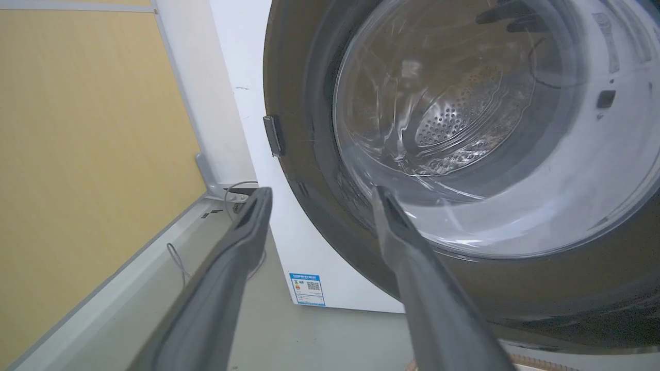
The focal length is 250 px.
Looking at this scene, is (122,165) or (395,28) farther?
(122,165)

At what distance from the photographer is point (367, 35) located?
31.5cm

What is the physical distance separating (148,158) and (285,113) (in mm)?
719

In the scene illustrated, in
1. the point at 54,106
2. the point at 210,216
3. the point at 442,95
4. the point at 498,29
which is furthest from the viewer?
the point at 210,216

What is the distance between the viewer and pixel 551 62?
0.30m

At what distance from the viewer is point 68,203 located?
2.014 ft

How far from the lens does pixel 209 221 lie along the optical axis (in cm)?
104.3

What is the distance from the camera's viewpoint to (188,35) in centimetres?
83.7

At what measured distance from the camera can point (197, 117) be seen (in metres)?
0.99

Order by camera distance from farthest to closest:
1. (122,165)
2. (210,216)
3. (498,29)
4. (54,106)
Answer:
(210,216) → (122,165) → (54,106) → (498,29)

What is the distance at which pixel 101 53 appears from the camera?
658 mm

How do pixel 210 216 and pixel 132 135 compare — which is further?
pixel 210 216

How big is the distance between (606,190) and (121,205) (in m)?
1.10

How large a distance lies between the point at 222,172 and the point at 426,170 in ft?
3.09

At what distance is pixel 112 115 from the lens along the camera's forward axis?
27.77 inches

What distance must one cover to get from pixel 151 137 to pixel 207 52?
34.5cm

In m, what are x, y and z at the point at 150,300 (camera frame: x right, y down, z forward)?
(-0.517, 0.360, 0.722)

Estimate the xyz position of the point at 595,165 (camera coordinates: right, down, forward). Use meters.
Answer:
(0.379, -0.018, 0.334)

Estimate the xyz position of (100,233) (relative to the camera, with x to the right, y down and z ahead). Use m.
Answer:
(-0.641, 0.156, 0.694)

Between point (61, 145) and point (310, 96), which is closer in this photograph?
point (310, 96)

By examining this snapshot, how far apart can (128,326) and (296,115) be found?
0.76 metres

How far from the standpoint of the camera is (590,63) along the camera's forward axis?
28.5 cm

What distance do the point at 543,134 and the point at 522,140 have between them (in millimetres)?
26
